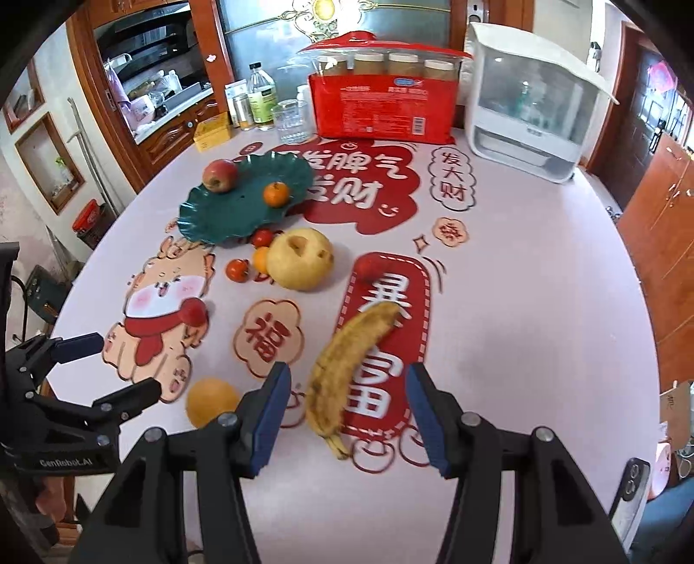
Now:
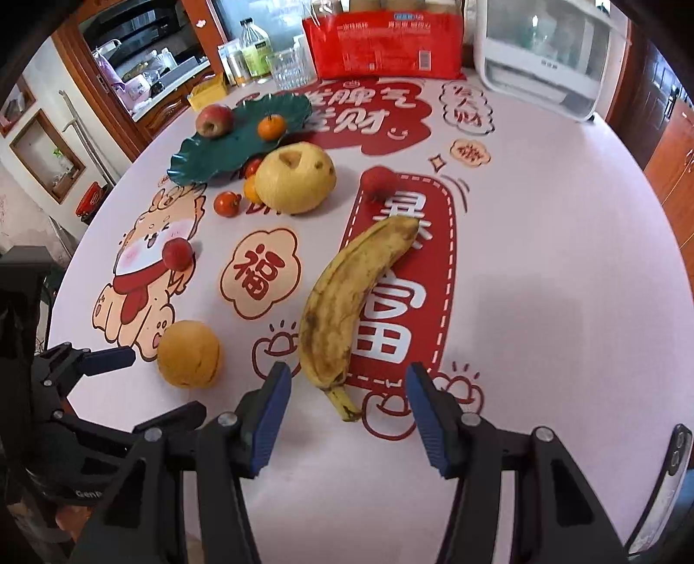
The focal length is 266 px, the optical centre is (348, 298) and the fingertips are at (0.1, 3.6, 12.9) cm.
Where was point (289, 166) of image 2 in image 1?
[297, 252]
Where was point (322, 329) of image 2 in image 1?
[323, 394]
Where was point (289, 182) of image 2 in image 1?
[296, 268]
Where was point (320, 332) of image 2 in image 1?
[322, 396]
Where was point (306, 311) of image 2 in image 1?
[311, 380]
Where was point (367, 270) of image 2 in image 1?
[358, 349]
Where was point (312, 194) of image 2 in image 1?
[314, 278]
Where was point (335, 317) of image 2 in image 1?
[334, 386]
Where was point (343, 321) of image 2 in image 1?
[339, 389]
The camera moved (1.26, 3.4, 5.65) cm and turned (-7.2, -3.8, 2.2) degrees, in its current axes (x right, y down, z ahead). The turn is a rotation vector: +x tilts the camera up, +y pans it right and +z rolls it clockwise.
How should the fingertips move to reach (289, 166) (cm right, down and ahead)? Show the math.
Match in image 1: (297, 252)
Lens distortion: too large to triangulate
Depth by eye: about 20.0 cm
Right of the camera: about -4.9 cm
Down from the camera: about -11.1 cm
From the fingertips = (right, down, depth) - fingertips = (-4.9, -11.1, 20.0) - (0.1, 3.6, 12.9) = (-5.0, -14.7, 7.1) cm
Would closing now pinch that exact spot? no
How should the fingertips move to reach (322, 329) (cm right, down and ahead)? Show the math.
Match in image 1: (323, 394)
Lens distortion: too large to triangulate
Depth by eye: about 16.0 cm
Right of the camera = (x - centre x) * depth / focal length = (322 - 348) * 16.0 / 266 = -1.6 cm
Down from the camera = (y - centre y) * depth / focal length = (329 - 298) * 16.0 / 266 = 1.9 cm
From the fingertips = (right, down, depth) - fingertips = (-1.6, 1.9, 16.0) - (0.1, 3.6, 12.9) = (-1.7, -1.7, 3.1) cm
Would closing now pinch that exact spot? no
